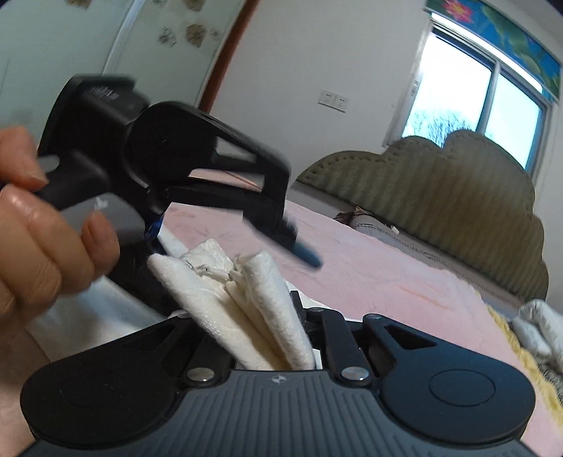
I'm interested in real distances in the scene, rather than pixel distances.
Query: What distance separates pixel (194, 96) from pixel (154, 87)?
Result: 0.40 metres.
Query: How far back from the lens is pixel (154, 87)?
Result: 1.12 metres.
Query: Range to pixel (315, 98)?
Result: 1.43 metres.
Query: For this photo, is pixel (194, 96) or pixel (377, 52) closer to the camera?
Result: Pixel (377, 52).
Query: How far apart, point to point, are pixel (377, 52) and pixel (315, 98)?
Result: 0.52 metres.
Query: How long would a straight line from pixel (208, 100) to pixel (239, 48) be?
Result: 0.43 metres.
Query: Which one is less deep in the scene, pixel (451, 180) or pixel (208, 100)?
Result: Pixel (451, 180).
Query: Pixel (239, 48) is how far from the camera?
Result: 1.44 metres.
